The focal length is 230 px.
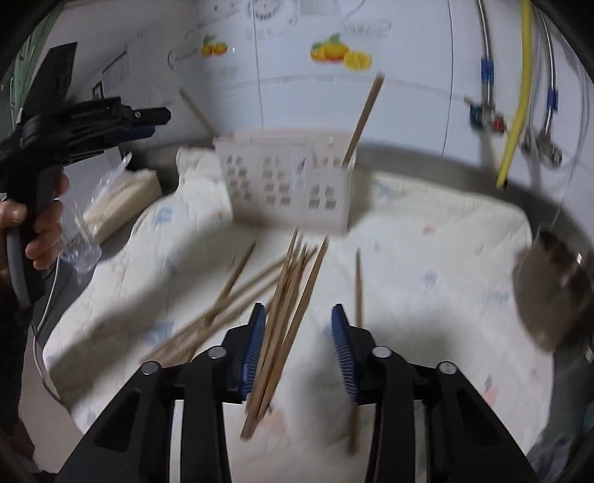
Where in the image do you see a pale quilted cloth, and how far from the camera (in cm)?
[427,241], 31.2 cm

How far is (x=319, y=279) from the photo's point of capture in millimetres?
274

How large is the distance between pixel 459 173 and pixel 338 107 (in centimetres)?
23.2

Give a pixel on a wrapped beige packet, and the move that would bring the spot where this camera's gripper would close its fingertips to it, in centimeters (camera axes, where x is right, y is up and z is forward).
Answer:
(123,196), offset (-41.1, 16.9, 28.6)

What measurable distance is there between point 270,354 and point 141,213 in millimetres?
482

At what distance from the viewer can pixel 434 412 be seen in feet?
0.165

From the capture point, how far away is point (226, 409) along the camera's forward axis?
16.1 centimetres

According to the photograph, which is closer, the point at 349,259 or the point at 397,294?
the point at 397,294

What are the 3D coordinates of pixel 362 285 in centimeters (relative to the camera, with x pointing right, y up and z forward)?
(7.9, -3.9, 26.2)

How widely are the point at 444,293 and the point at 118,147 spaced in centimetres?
80.8

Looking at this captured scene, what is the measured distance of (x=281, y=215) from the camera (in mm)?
329

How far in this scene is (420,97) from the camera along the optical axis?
26.0 cm

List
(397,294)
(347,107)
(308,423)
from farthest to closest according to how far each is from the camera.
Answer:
(347,107) → (397,294) → (308,423)

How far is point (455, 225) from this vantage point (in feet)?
1.051

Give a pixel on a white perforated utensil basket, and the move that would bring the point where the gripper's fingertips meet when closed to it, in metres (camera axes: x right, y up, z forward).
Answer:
[289,182], offset (-0.010, 0.128, 0.159)

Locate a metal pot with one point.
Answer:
(552,293)

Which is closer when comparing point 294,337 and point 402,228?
point 294,337

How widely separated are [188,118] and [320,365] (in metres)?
0.542

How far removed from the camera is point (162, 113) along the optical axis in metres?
0.159

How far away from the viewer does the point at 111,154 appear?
0.427 meters

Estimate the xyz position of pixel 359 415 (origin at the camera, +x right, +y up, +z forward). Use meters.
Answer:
(0.054, -0.138, 0.152)
